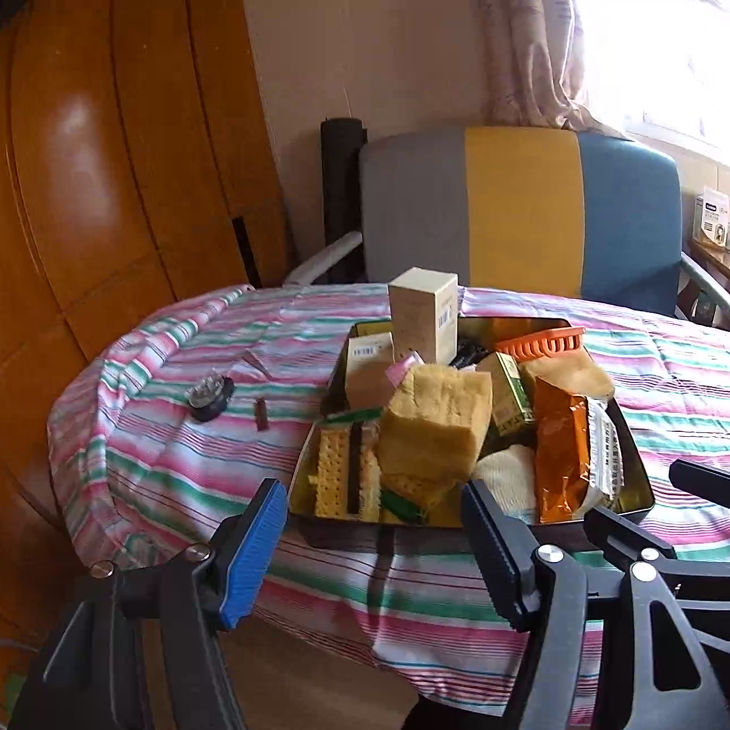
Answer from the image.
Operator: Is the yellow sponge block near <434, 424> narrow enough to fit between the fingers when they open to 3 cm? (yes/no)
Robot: No
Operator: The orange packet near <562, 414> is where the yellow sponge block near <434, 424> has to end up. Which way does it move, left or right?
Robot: right
